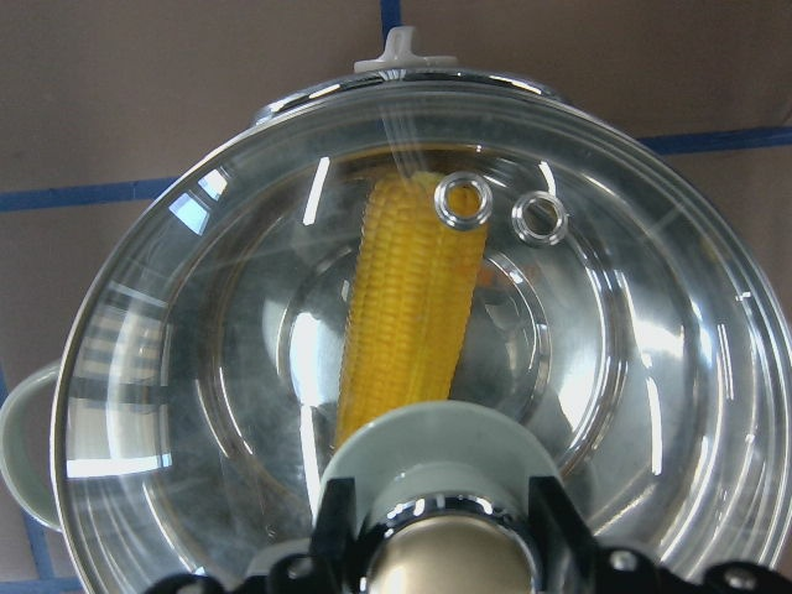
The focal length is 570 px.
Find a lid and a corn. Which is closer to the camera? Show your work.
Lid: pixel (625, 333), depth ≈ 24.6 cm
Corn: pixel (418, 265), depth ≈ 22.0 cm
Comparison: 22.0 < 24.6
Closer to the camera: corn
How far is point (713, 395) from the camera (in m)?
0.206
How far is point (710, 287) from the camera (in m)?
0.192
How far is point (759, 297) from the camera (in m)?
0.182
